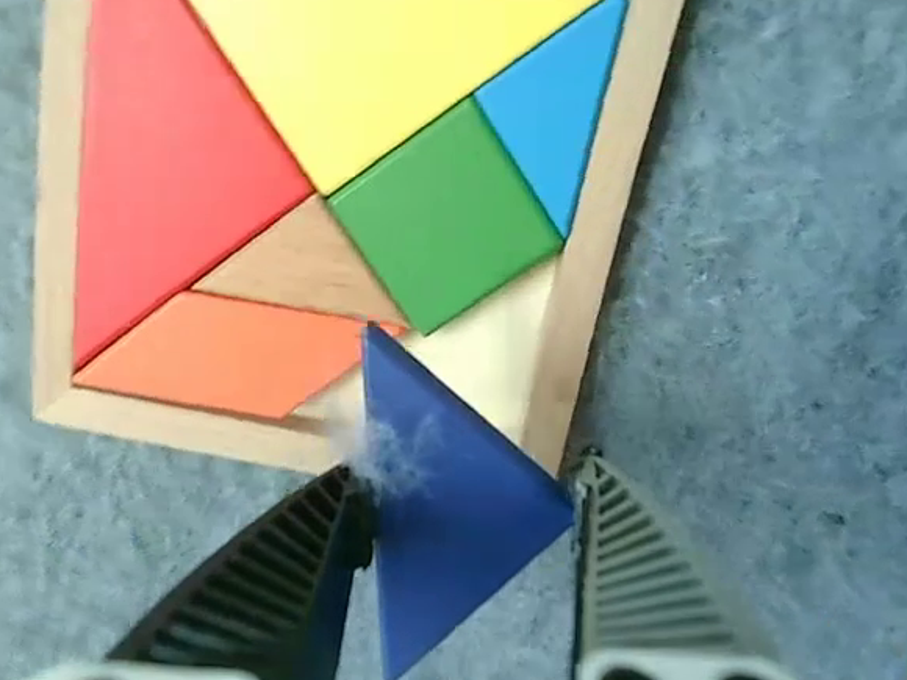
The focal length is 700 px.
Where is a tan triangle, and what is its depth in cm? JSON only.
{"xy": [296, 263], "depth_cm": 14.3}
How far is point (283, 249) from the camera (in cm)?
14.2
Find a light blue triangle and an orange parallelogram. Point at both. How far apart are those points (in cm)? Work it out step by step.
Light blue triangle: pixel (555, 108), depth ~ 12.9 cm
Orange parallelogram: pixel (229, 354), depth ~ 15.1 cm
Difference across the image ~ 8.0 cm
Depth difference = 15.1 - 12.9 = 2.2 cm
Total distance = sqrt(difference across the image**2 + depth difference**2) = sqrt(8.0**2 + 2.2**2) = 8.3 cm
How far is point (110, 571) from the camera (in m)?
0.185
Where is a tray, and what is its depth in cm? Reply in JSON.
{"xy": [63, 186], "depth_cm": 14.3}
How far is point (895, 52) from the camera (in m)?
0.128
